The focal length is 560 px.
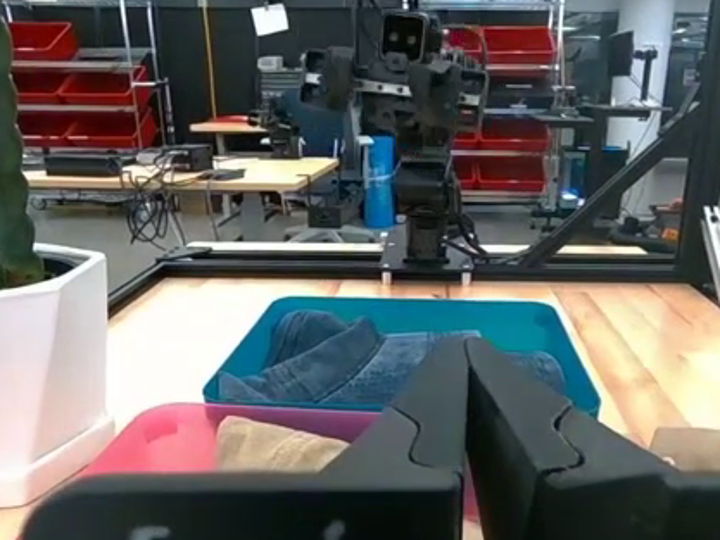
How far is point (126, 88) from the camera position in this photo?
355.8cm

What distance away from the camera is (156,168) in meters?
2.055

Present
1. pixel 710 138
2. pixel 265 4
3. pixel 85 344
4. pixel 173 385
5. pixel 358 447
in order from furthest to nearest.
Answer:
pixel 265 4 → pixel 710 138 → pixel 173 385 → pixel 85 344 → pixel 358 447

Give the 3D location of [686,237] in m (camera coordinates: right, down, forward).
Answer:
(0.441, -0.044, 0.712)

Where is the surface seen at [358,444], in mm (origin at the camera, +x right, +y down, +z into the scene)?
(0, 20, 66)

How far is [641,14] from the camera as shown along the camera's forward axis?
345.6 cm

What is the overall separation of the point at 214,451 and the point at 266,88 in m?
3.454

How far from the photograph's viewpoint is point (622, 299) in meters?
0.685

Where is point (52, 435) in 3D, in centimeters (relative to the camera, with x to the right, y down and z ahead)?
(-20.3, 11.0, 39.1)

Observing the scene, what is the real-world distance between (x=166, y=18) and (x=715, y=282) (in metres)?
3.811

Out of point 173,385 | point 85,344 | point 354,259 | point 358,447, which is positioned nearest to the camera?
point 358,447

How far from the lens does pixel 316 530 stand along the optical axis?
0.035 meters

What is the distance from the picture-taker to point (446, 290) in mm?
725

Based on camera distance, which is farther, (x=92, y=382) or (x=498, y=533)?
(x=92, y=382)

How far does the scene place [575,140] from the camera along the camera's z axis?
11.103 ft

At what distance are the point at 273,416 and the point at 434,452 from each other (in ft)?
0.971

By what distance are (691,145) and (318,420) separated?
0.623m

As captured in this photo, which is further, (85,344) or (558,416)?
(85,344)

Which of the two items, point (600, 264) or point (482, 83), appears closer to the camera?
point (482, 83)

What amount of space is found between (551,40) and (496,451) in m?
3.800

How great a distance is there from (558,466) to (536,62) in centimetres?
375.8

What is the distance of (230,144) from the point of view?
337.6cm

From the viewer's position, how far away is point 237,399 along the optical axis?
376 millimetres
